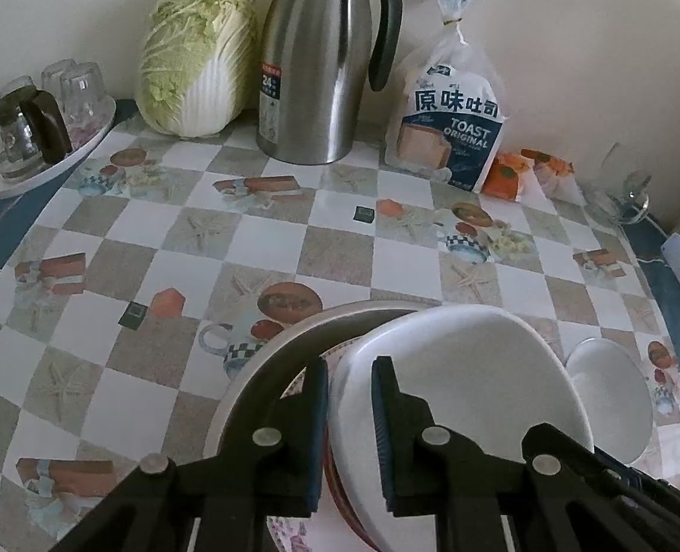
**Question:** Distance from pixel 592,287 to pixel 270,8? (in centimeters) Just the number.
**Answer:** 49.4

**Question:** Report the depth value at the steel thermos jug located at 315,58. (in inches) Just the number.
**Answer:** 13.1

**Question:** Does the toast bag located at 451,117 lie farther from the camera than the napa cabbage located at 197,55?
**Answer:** Yes.

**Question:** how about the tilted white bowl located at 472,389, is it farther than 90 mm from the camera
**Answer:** Yes.

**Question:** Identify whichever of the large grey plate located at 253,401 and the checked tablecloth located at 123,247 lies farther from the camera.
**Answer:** checked tablecloth

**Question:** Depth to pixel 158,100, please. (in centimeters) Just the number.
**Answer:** 34.4

